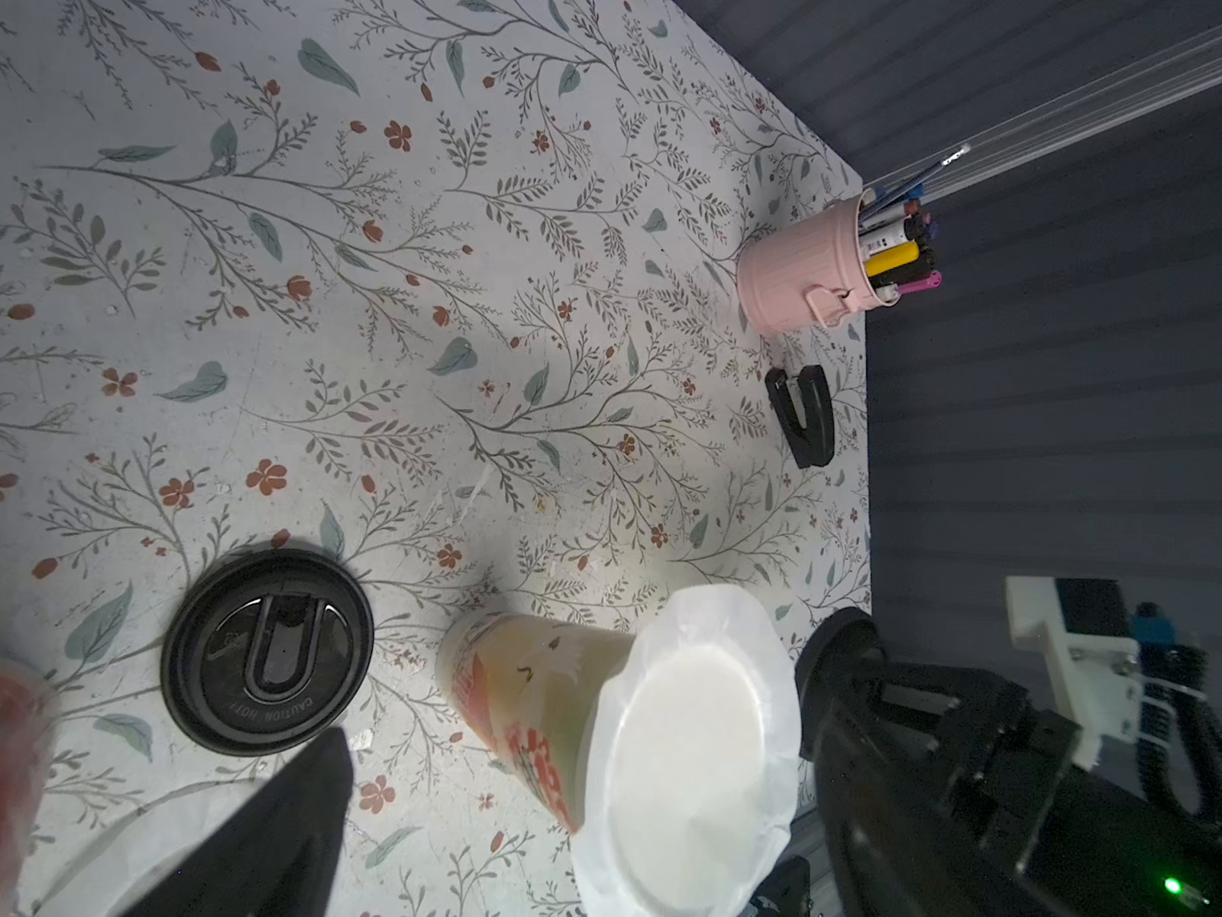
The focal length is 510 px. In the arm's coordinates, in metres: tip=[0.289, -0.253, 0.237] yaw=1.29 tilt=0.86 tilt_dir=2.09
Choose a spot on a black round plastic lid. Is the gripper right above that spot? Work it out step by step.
Black round plastic lid: at (271, 638)
Spot straight below the gripper: (320, 609)
Offset right in the image: about -0.020 m
Offset up in the image: about -0.010 m
Image right, in the arm's axes = (cos(yaw), sin(yaw)) = (cos(1.29), sin(1.29)) = (0.277, 0.961)
Image up, in the arm's axes = (-sin(yaw), cos(yaw)) = (-0.961, 0.277)
Move = offset right * image right + offset up * image up = -0.020 * (0.277, 0.961) + (-0.010) * (-0.961, 0.277) = (0.004, -0.022) m
Goal = tip + move = (0.289, -0.253) + (0.004, -0.022) = (0.293, -0.275) m
Length of the move = sqrt(0.004^2 + (-0.022)^2) = 0.022 m
Lined up (within 0.02 m)? 0.022 >= 0.02, so no
